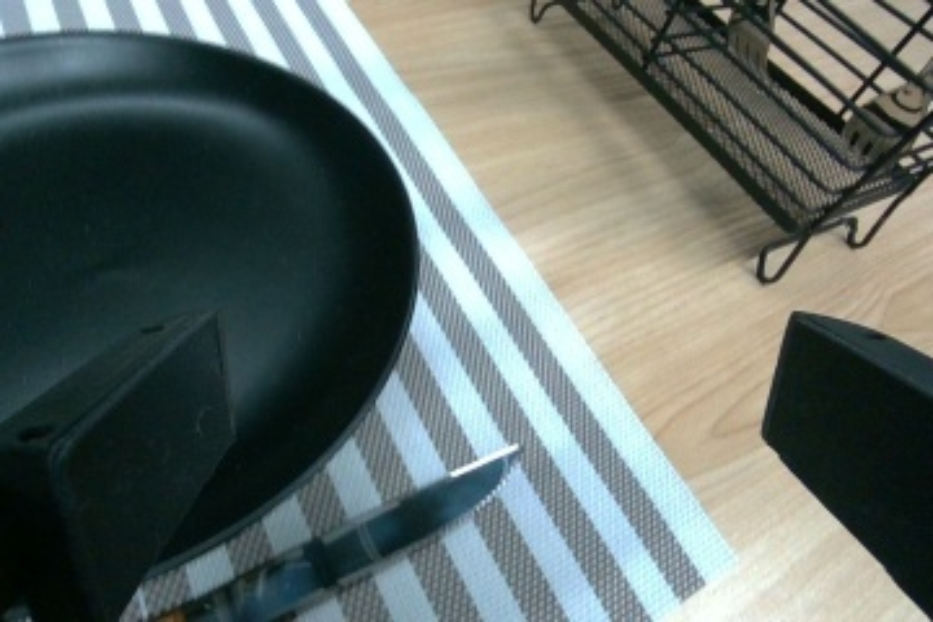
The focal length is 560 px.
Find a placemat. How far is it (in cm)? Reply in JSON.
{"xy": [592, 545], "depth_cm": 17.5}
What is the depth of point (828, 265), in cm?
25.8
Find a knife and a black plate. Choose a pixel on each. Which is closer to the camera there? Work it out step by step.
Knife: at (340, 555), depth ≈ 16.0 cm
Black plate: at (141, 185), depth ≈ 21.3 cm
Comparison: 16.0 < 21.3
Closer to the camera: knife
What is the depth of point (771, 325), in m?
0.23
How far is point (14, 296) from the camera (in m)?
0.18
